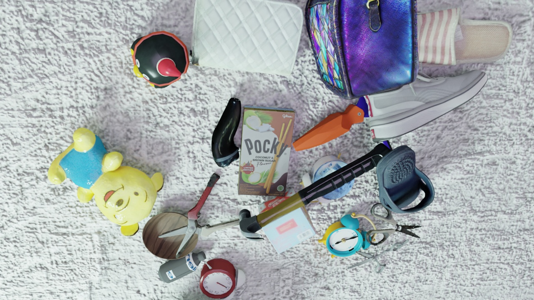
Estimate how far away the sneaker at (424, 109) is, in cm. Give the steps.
Edge pixels: (365, 122), (487, 76)
Physical size across the line of sight ≈ 25.8 cm
Apparent size = √((487 - 365)² + (122 - 76)²) = 130 px
Focal length ≈ 380 px
Depth = focal length · physical size / apparent size = 380 · 25.8 / 130 = 75.4 cm
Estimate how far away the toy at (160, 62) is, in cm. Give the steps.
Edge pixels: (132, 59), (188, 59)
Physical size across the line of sight ≈ 10.0 cm
Apparent size = 188 - 132 = 56 px
Depth = focal length · physical size / apparent size = 380 · 10.0 / 56 = 67.9 cm
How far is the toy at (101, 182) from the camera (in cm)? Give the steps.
Edge pixels: (65, 150), (151, 210)
Physical size across the line of sight ≈ 21.0 cm
Apparent size = √((151 - 65)² + (210 - 150)²) = 105 px
Depth = focal length · physical size / apparent size = 380 · 21.0 / 105 = 76.0 cm
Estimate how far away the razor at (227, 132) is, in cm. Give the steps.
Edge pixels: (230, 98), (226, 166)
Physical size across the line of sight ≈ 13.6 cm
Apparent size = √((230 - 226)² + (166 - 98)²) = 68 px
Depth = focal length · physical size / apparent size = 380 · 13.6 / 68 = 76.0 cm
